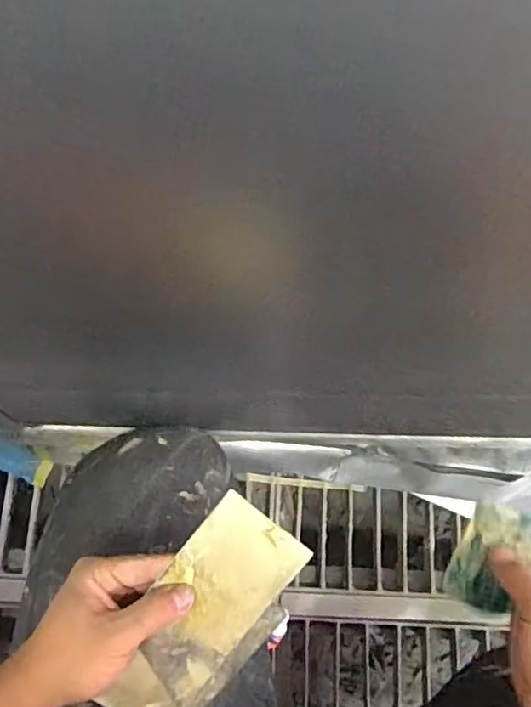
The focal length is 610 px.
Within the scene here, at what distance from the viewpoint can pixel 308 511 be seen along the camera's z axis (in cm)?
87.5

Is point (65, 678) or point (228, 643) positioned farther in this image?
point (228, 643)

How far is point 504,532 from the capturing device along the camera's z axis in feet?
1.449

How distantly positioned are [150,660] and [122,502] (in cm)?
13.4

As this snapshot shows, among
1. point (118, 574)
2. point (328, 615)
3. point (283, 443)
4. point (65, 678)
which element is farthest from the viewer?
point (328, 615)

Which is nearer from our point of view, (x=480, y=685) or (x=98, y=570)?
(x=98, y=570)

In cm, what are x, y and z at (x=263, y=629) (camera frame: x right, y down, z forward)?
(-0.1, 19.6, 41.2)

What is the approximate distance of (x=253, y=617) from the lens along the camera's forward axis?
1.347 ft

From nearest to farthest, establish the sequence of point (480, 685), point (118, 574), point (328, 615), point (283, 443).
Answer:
point (118, 574), point (480, 685), point (283, 443), point (328, 615)

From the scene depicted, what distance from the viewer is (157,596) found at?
0.400 metres

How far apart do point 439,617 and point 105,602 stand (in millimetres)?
560

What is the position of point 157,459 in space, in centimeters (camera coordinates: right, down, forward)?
(-9.4, 9.3, 52.0)

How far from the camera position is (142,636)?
376mm

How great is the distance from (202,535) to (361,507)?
50.9 cm

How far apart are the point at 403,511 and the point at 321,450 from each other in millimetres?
286

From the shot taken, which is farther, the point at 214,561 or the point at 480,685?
the point at 480,685

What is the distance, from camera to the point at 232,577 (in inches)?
16.28

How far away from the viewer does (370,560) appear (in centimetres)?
85.4

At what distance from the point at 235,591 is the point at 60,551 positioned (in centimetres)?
16.8

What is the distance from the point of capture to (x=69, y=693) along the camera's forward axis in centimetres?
36.8

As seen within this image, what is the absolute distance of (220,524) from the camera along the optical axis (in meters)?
0.415

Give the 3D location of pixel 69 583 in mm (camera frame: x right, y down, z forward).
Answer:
(-138, 162, 407)

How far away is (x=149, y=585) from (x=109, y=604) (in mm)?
30
